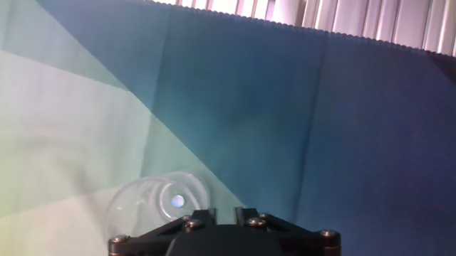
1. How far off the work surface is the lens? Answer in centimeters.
It's 41.0 cm up.
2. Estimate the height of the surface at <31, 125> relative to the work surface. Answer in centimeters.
Its height is 0.0 cm.
